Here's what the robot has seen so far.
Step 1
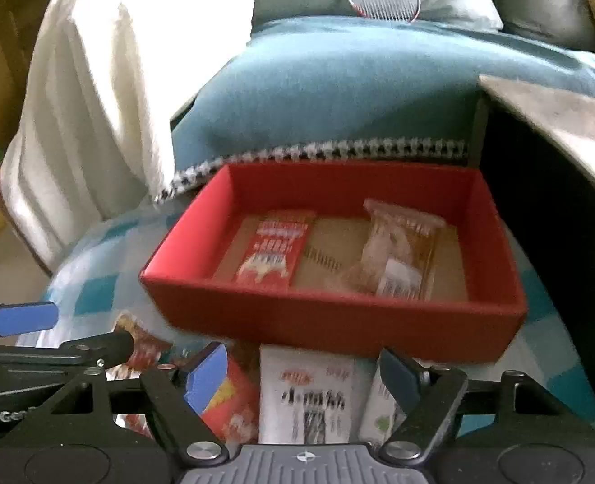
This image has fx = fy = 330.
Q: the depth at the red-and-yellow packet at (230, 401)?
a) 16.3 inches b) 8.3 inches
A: b
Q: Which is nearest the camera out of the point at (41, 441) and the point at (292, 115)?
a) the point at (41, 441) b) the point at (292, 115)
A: a
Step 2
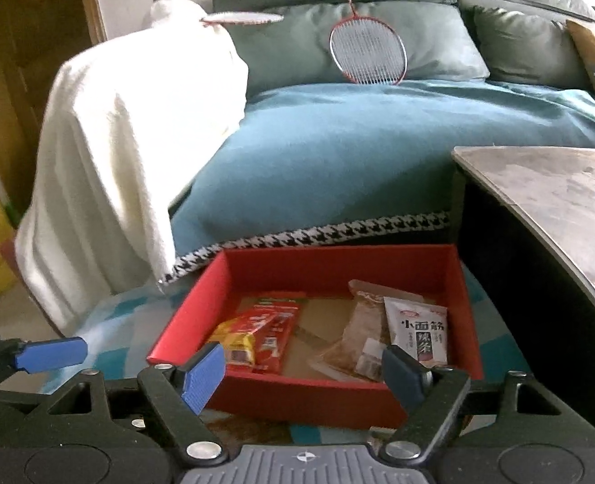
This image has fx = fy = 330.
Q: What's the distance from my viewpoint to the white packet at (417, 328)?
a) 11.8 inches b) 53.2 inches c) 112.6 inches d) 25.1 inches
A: a
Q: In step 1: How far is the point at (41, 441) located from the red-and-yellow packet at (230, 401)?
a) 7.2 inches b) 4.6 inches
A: a
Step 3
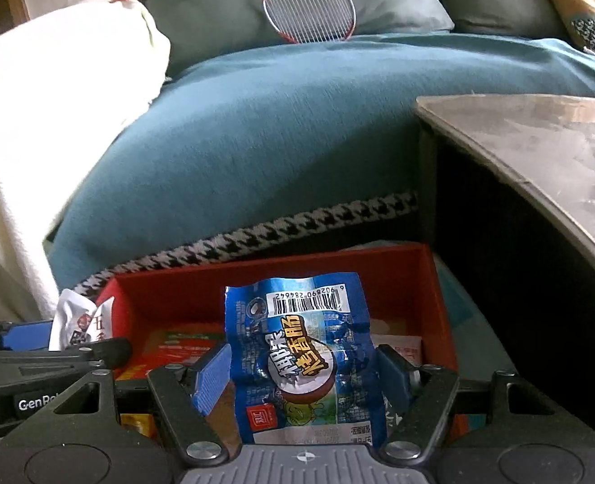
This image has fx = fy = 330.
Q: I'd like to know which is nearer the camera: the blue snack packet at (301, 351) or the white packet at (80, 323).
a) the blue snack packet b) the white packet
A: a
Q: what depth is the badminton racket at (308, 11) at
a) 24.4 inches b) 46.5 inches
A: a
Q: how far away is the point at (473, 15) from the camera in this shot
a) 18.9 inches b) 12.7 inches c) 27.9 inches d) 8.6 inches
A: c
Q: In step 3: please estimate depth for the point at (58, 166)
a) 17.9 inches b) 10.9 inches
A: b
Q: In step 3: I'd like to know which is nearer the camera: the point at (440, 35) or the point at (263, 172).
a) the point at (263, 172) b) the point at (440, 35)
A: a
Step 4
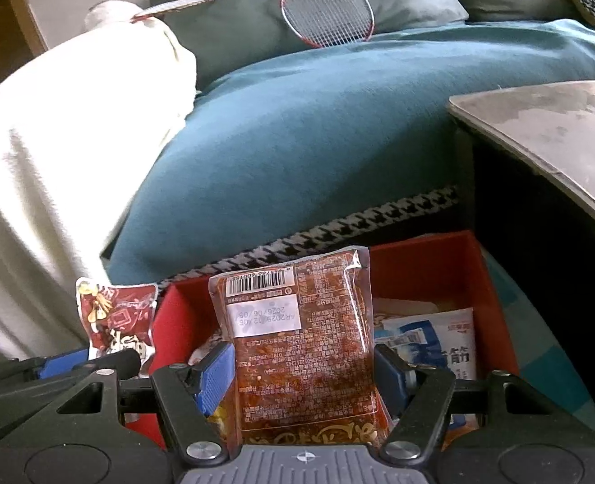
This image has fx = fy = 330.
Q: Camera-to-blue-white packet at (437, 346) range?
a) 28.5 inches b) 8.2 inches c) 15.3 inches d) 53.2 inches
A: b
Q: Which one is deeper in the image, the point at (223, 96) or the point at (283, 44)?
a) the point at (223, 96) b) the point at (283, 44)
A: b
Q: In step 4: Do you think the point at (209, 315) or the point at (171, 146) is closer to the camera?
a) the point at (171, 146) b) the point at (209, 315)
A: b
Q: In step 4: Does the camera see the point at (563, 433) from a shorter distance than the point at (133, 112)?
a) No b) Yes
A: b
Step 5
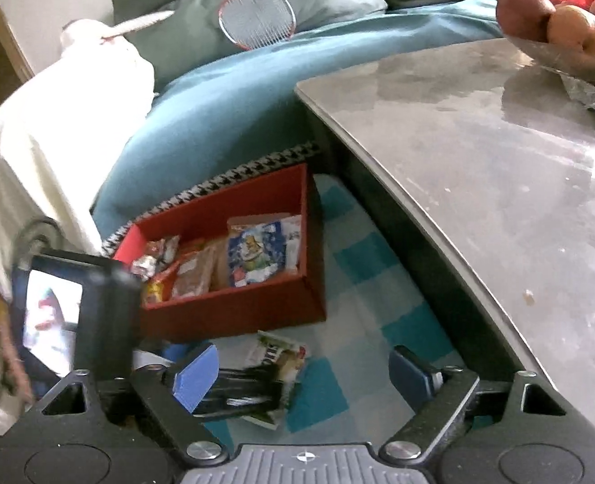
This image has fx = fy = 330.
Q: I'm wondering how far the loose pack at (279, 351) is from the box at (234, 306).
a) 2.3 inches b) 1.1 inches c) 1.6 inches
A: a
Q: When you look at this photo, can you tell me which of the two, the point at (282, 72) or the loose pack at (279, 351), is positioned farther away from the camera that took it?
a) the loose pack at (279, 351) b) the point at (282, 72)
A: b
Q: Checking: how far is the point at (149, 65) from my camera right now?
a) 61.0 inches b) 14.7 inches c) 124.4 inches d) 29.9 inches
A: d
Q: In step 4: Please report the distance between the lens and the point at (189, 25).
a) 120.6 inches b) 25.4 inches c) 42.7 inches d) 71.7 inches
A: b
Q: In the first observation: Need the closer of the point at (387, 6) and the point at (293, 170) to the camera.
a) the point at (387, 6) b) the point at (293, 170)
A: b
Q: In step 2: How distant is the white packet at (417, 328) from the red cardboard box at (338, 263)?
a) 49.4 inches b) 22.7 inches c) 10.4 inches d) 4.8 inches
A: d
